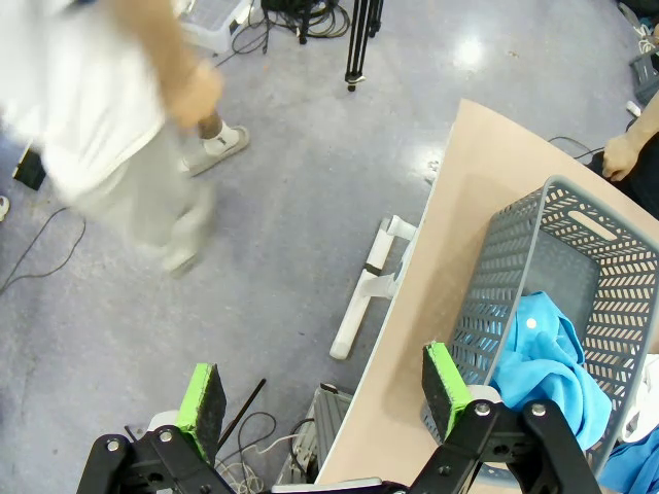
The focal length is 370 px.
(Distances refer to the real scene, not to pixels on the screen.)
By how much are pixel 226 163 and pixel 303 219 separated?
35.7 cm

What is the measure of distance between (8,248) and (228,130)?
1.146m

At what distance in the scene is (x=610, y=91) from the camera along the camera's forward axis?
58.38 inches

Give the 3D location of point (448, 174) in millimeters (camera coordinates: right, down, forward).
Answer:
(149, -91, 436)

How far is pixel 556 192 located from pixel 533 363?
0.577 ft

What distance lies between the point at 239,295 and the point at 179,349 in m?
0.298

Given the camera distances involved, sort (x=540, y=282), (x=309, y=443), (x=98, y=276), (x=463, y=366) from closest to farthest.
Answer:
(x=463, y=366) < (x=540, y=282) < (x=309, y=443) < (x=98, y=276)

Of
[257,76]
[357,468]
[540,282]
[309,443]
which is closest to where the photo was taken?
[357,468]

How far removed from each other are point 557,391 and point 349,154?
3.857 ft

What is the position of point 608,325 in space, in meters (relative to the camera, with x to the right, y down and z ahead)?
(0.370, 0.102, 0.384)

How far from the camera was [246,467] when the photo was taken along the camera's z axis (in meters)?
1.183

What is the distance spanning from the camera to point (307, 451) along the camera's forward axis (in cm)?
109.0

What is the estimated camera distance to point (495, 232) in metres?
0.404

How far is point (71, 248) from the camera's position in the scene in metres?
1.239

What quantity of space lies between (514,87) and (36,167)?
83.41 inches

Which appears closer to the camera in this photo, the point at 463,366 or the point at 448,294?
the point at 463,366

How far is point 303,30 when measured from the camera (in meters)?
1.298

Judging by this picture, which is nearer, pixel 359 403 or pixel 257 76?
pixel 359 403

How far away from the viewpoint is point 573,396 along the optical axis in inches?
10.28

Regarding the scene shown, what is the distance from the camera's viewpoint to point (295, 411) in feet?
4.023

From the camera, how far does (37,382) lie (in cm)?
116.3

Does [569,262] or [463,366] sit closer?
[463,366]

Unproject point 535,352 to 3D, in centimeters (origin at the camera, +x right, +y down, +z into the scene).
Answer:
(21.5, 10.7, 33.2)
